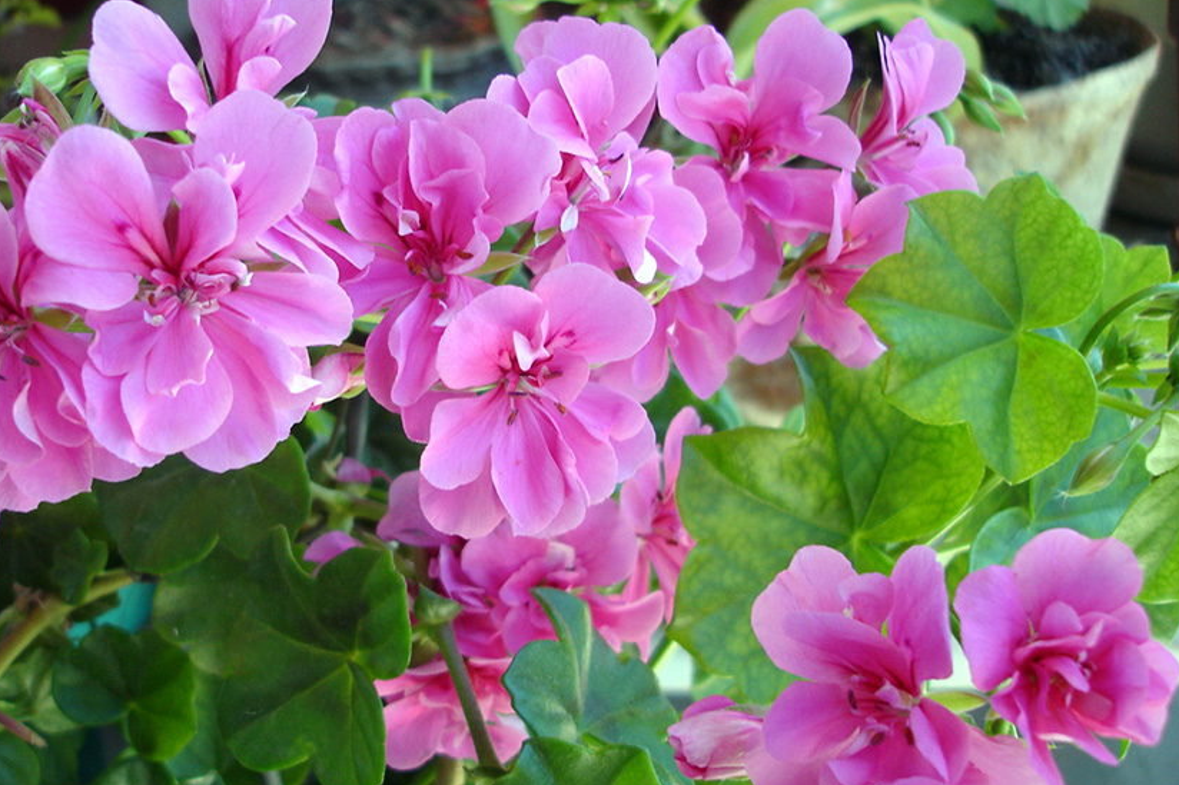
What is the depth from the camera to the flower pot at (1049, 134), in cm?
98.1
